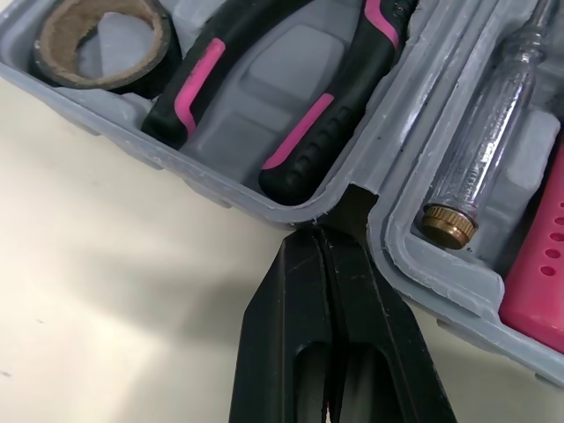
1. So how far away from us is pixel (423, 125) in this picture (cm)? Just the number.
8.7
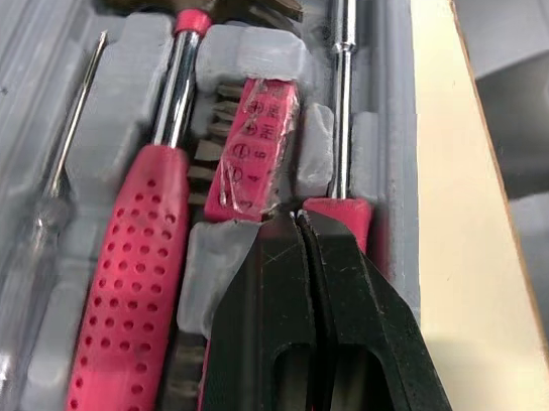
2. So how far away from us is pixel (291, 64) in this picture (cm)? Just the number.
12.3
